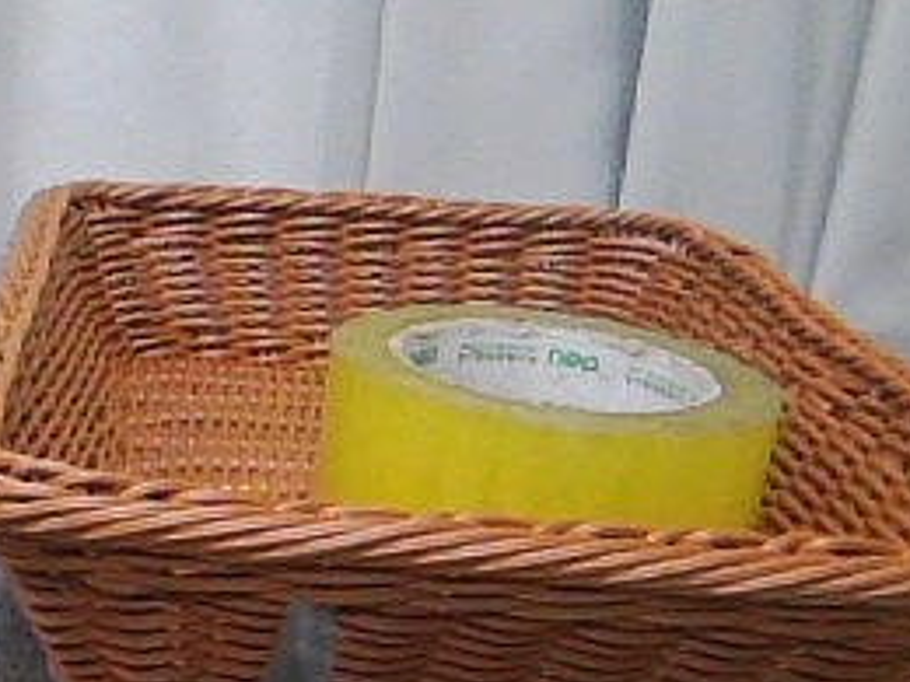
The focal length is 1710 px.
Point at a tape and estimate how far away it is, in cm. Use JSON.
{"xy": [551, 414], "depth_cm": 38.4}
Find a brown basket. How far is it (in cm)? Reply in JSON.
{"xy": [194, 508], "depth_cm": 29.8}
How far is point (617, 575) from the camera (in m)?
0.30
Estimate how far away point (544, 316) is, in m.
0.47
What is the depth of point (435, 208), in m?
0.61
